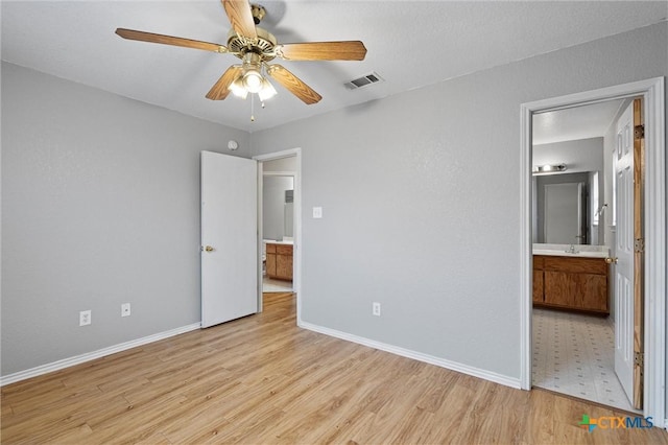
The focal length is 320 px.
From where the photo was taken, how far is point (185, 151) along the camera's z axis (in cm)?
355

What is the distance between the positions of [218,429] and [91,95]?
2947 mm

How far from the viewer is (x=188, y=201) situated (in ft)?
11.7

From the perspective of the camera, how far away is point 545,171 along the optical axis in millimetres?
4785

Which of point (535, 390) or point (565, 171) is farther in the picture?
point (565, 171)

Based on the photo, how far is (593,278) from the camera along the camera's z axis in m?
3.97

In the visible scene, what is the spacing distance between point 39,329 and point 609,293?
5957mm

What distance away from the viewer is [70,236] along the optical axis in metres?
2.71

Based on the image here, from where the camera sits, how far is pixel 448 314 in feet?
8.81

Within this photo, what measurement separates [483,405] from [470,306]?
719 millimetres

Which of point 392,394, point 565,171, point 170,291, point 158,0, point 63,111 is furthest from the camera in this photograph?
point 565,171

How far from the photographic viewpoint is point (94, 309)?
2846mm

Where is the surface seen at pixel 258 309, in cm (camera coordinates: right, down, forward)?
(-102, 117, 423)

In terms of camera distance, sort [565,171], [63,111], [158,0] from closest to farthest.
[158,0] → [63,111] → [565,171]

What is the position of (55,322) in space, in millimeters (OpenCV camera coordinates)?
(-2317, 830, 2625)

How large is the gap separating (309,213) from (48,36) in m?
2.51

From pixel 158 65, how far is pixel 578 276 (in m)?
5.16

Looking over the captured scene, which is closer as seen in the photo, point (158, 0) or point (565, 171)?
point (158, 0)

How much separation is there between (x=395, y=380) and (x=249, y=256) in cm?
241

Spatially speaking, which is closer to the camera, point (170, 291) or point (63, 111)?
point (63, 111)

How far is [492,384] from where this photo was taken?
2400 mm

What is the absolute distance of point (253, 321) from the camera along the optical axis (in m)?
3.91

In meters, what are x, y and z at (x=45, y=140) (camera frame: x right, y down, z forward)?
(-2.37, -0.67, 2.59)
